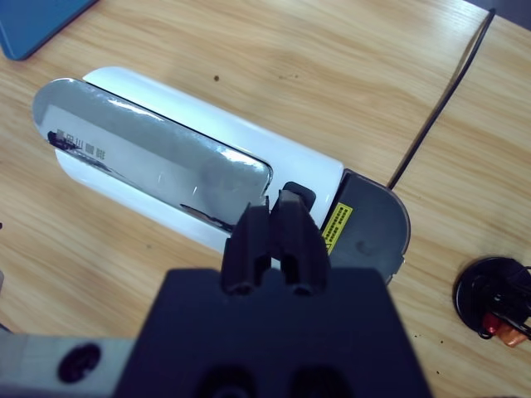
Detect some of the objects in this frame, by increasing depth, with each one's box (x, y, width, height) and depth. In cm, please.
white bread slicer appliance: [32, 67, 378, 213], 15.2 cm
black round base: [453, 257, 78, 81], 33.3 cm

